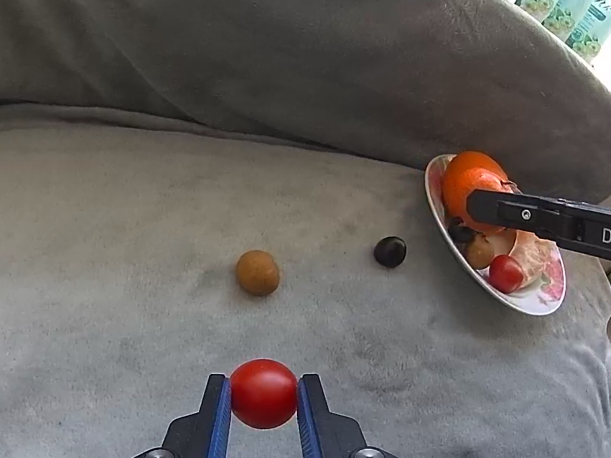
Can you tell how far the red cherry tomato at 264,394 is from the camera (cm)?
11.5
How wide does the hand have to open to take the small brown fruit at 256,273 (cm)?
2.7
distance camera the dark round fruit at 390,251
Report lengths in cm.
26.6
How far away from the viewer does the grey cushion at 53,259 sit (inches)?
8.3
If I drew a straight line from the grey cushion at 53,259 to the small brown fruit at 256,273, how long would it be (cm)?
12.7
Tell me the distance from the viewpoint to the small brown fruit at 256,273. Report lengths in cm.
22.2
